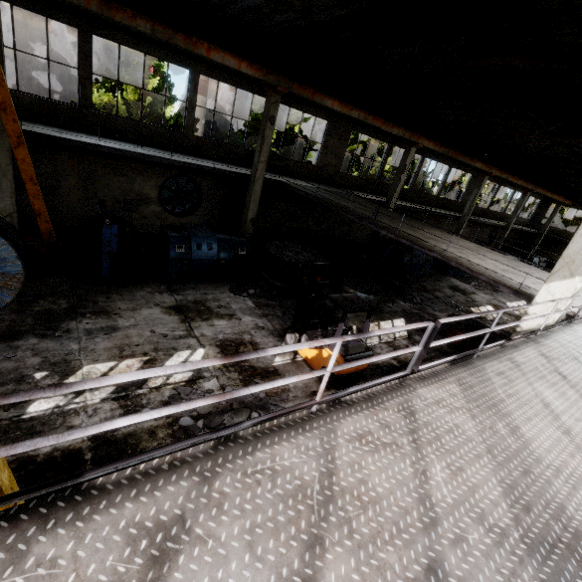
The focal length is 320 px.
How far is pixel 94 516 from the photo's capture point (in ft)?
4.81

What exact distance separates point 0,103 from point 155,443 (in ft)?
31.7

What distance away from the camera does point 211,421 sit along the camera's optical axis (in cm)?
682

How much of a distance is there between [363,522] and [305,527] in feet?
1.11

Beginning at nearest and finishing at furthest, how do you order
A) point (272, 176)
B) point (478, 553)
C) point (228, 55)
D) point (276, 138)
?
point (478, 553)
point (228, 55)
point (272, 176)
point (276, 138)

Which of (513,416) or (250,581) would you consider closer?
(250,581)

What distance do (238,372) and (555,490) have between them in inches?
282

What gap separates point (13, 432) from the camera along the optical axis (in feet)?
18.8

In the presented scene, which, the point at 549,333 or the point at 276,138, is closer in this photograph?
the point at 549,333

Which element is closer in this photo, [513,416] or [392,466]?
[392,466]

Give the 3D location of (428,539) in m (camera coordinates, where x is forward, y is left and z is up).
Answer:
(1.76, -0.75, -1.36)

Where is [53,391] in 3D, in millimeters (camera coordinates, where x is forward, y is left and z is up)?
(1217, 903, -382)

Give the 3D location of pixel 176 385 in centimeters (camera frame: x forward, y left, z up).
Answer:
(766, 274, -227)

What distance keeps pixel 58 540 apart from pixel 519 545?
2.40m

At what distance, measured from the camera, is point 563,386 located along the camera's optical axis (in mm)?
3784

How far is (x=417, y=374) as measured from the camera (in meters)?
3.21

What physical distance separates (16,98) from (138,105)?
29.4 ft

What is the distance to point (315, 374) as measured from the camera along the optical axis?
7.00ft

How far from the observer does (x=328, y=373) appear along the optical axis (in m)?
2.22

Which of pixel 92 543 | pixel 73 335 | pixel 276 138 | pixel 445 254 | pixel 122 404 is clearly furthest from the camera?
pixel 276 138

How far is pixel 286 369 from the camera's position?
924 centimetres

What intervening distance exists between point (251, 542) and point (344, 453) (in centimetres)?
82

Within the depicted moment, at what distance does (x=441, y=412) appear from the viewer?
9.08 feet
